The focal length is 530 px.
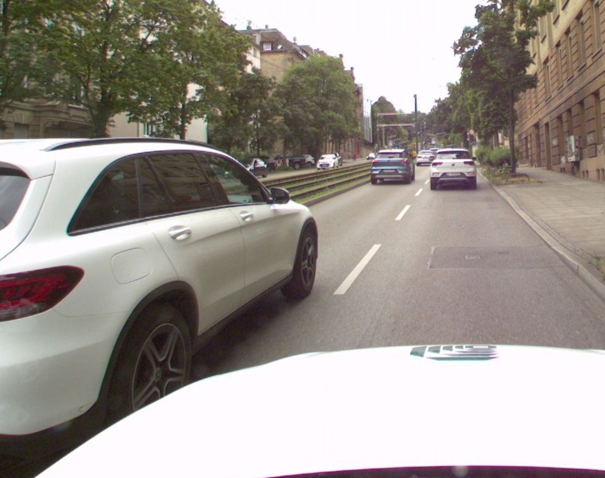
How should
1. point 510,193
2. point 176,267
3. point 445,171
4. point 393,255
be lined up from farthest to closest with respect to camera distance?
1. point 445,171
2. point 510,193
3. point 393,255
4. point 176,267

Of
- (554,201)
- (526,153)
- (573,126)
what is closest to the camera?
(554,201)

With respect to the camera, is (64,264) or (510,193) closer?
(64,264)

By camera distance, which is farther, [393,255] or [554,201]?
[554,201]

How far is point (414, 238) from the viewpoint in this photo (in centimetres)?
905

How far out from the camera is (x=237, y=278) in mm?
4326

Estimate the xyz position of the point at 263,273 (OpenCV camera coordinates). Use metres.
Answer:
(-0.27, 0.27, 4.82)

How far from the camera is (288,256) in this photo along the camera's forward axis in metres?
5.42

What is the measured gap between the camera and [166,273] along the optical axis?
3375mm

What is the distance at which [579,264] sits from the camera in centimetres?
574

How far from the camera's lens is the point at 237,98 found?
4326cm

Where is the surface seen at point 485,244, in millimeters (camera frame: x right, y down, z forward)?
(2885, 144, 8077)

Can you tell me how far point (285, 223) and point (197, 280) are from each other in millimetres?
1663

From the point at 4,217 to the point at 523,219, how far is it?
9.75 m

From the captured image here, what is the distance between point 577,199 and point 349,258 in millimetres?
7905

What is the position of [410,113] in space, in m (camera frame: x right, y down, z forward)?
(14.73, -16.69, 70.54)

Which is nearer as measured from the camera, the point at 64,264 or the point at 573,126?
the point at 64,264

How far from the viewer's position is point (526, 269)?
20.8ft

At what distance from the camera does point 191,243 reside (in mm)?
3673

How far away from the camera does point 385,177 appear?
2245 cm

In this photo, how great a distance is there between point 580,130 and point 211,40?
61.6 feet

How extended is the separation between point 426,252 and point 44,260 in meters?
5.98

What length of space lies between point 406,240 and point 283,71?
241 ft
